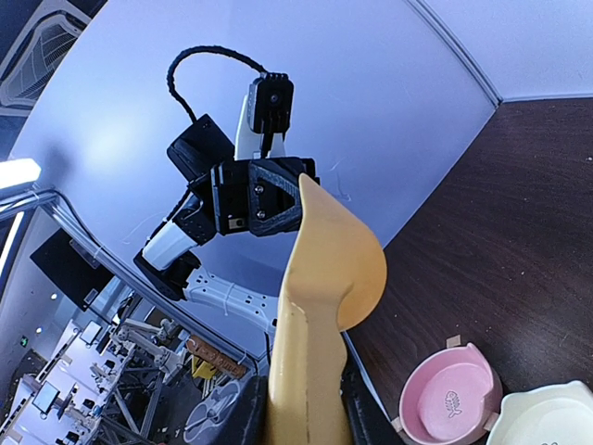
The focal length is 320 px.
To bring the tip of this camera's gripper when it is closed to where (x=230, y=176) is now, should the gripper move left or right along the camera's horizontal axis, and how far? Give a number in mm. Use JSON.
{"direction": "left", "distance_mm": 62}

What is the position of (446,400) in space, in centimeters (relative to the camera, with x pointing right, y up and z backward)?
(18.1, -22.5, -32.0)

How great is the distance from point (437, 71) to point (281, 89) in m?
0.652

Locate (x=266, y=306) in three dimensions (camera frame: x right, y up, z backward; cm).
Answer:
(-6.2, -15.5, -55.1)

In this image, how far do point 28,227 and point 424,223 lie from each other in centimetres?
440.6

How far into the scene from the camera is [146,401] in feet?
10.693

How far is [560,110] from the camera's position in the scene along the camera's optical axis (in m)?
0.476

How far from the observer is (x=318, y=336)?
0.092m

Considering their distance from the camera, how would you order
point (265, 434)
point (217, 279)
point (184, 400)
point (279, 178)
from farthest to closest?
point (184, 400), point (217, 279), point (279, 178), point (265, 434)

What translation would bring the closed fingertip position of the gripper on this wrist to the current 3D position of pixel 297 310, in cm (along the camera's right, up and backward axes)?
(-0.3, 2.6, -0.7)

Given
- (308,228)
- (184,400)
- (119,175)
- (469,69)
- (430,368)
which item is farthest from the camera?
(184,400)

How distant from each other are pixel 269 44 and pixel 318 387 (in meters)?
0.721

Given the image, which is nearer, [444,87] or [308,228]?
[308,228]

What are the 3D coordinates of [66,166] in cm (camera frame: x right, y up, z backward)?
(-58.6, 13.4, -62.7)

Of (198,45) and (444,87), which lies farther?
(444,87)

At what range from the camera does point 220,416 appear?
0.640 metres

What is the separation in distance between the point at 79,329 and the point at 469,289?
455.7 cm

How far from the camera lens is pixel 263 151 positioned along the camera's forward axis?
0.285 metres

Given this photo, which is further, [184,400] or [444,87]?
[184,400]

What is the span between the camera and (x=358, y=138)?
0.720m

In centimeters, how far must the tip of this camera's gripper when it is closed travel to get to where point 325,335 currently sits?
2.0

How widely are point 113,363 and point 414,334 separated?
4077 millimetres

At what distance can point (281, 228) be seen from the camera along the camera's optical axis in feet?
0.804

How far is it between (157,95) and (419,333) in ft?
2.359

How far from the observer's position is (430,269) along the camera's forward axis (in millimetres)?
551

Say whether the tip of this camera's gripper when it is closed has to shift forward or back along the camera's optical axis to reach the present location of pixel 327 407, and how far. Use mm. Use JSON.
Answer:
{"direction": "back", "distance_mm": 18}

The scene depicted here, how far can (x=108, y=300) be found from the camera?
3991 mm
